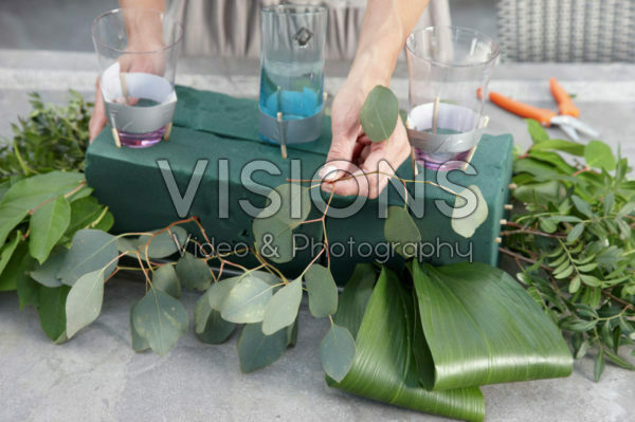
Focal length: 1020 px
I need to know which is nearer the camera, the orange-handled pruning shears near (548,114) or the folded aspidistra leaf near (485,328). -> folded aspidistra leaf
What's the actual width across the orange-handled pruning shears near (548,114) (inches)? -> 2.4
Can the hand, opened 8 inches, get around the folded aspidistra leaf near (485,328)? True or false? -> true
How far away from the viewer does the clear drinking glass near (448,93) sit (inches)? -> 38.6
What's the end-to-end length of the clear drinking glass near (448,93) (inches)? -> 5.4
